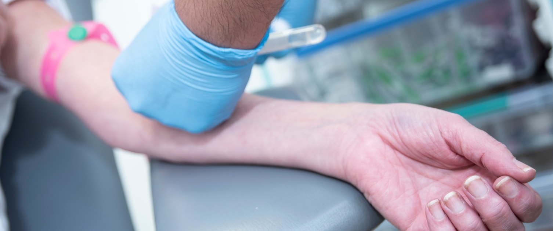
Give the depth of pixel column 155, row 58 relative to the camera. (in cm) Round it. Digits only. 37
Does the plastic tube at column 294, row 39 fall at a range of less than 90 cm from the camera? Yep.
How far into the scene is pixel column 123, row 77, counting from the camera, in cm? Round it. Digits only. 39
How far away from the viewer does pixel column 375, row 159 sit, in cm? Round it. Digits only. 35
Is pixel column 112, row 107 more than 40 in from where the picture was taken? Nope.
